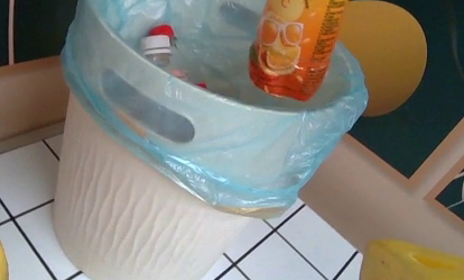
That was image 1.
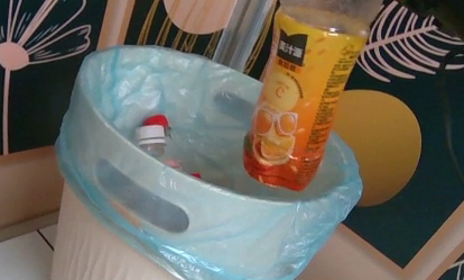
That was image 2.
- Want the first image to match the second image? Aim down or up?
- up
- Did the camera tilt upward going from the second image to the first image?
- no
